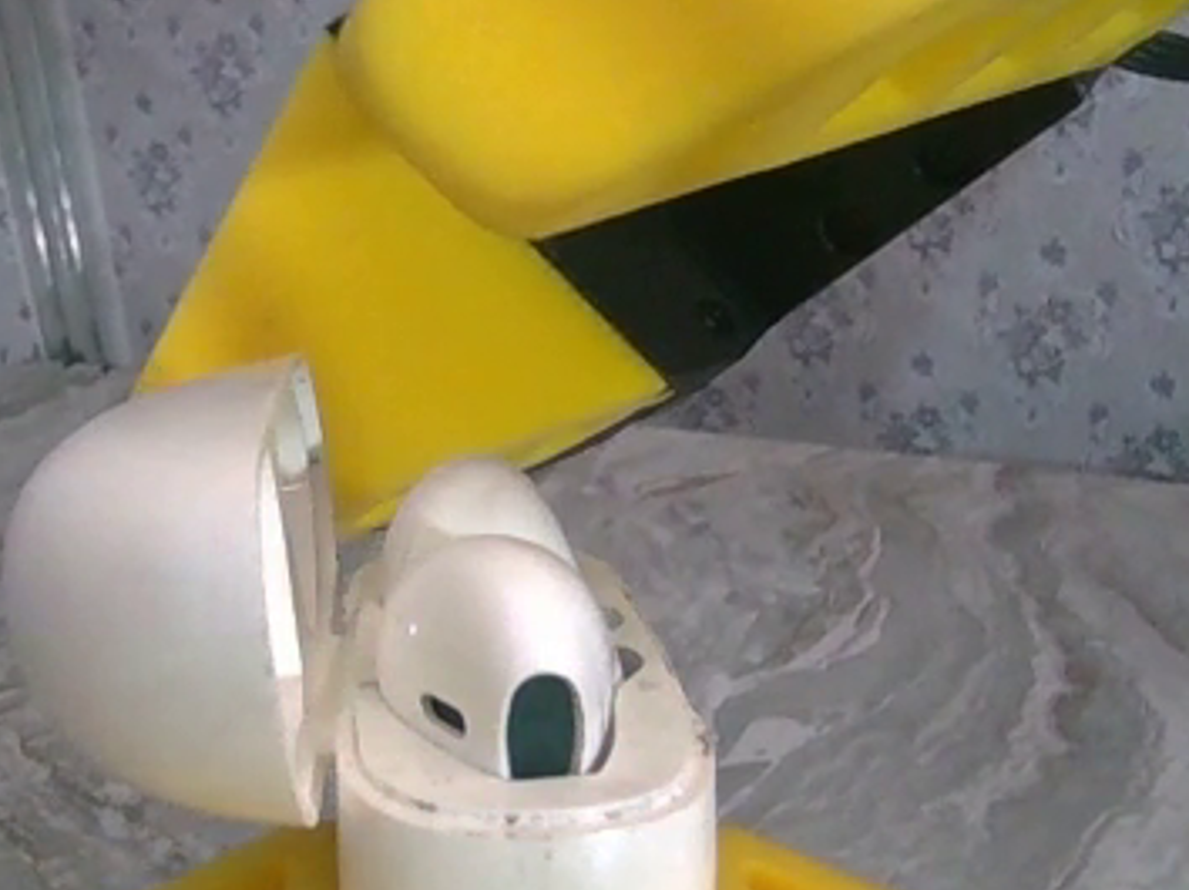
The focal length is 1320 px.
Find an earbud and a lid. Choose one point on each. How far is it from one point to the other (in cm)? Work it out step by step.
Earbud: at (495, 663), depth ≈ 6.5 cm
Lid: at (176, 528), depth ≈ 6.6 cm
Difference in the image plane ≈ 1.7 cm
Depth difference = 6.6 - 6.5 = 0.1 cm
Straight-line distance = sqrt(difference in the image plane^2 + depth difference^2) = sqrt(1.7^2 + 0.1^2) = 1.7 cm
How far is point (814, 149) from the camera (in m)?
0.086
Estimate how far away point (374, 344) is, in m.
0.136
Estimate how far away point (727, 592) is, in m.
0.534
